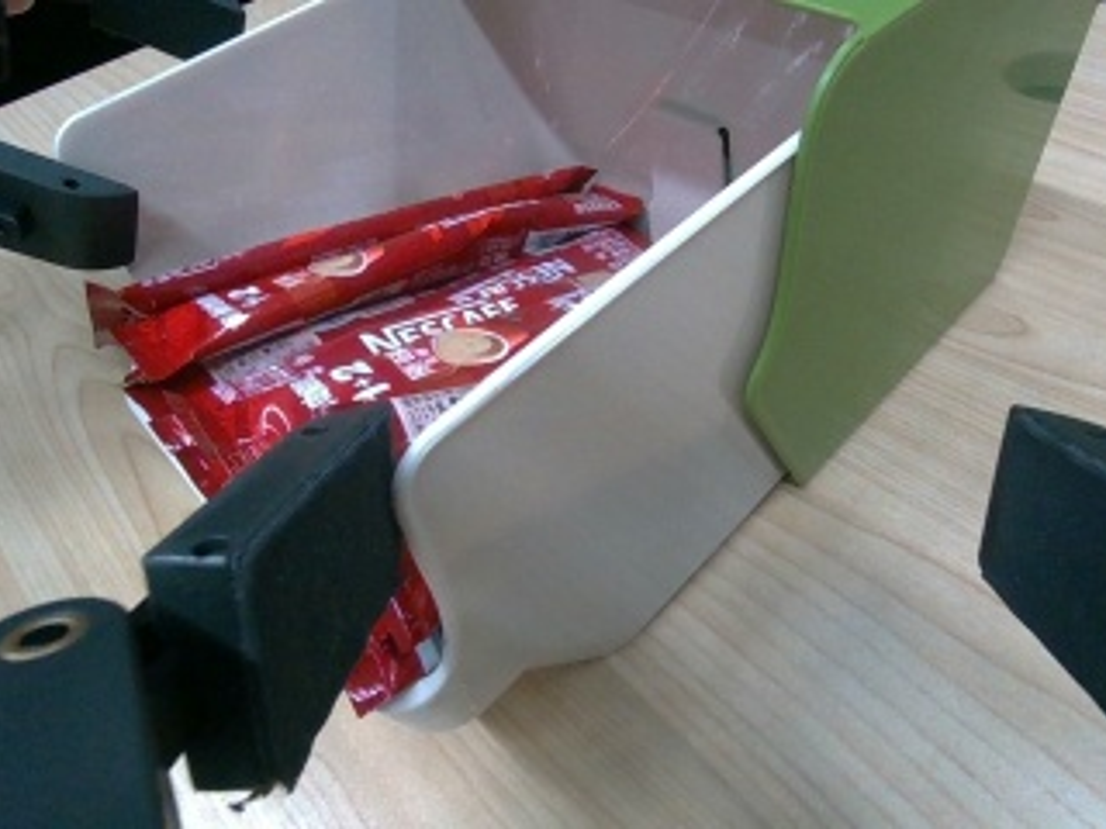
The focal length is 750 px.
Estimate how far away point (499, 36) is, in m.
0.210
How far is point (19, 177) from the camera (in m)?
0.150
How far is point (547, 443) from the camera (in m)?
0.100
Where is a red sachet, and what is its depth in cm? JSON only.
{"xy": [240, 316], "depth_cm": 17.4}
